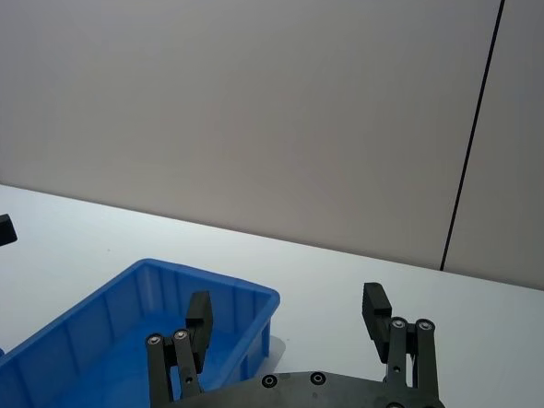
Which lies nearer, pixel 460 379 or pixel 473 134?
pixel 460 379

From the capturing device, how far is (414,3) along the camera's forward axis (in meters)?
0.446

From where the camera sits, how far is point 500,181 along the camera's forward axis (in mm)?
478

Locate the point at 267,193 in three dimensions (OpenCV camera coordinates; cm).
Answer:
(-0.7, -1.7, 61.5)

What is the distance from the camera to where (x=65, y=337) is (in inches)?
13.11

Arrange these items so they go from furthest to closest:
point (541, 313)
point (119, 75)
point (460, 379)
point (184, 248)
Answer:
point (119, 75) > point (184, 248) > point (541, 313) > point (460, 379)

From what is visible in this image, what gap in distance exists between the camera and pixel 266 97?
21.97 inches

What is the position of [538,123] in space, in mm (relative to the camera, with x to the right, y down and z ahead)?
(329, -99, 439)

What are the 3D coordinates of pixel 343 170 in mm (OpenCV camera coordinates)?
(109, -51, 554)

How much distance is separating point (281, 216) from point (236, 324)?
0.253m

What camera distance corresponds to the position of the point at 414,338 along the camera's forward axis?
14.1cm

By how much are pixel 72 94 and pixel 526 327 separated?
0.820 m

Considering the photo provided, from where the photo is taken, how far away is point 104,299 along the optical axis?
14.68 inches

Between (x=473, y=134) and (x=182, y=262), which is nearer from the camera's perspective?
(x=473, y=134)

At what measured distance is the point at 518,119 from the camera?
0.445 meters

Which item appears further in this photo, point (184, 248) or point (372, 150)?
point (184, 248)

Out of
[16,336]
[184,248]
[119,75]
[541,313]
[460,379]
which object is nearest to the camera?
[460,379]

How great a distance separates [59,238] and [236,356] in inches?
18.57

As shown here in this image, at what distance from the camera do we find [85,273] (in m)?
0.526

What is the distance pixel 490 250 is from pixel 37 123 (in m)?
0.872

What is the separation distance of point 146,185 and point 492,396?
0.626 metres

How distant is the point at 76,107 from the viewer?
2.300 feet

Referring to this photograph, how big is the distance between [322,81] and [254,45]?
11.6 centimetres
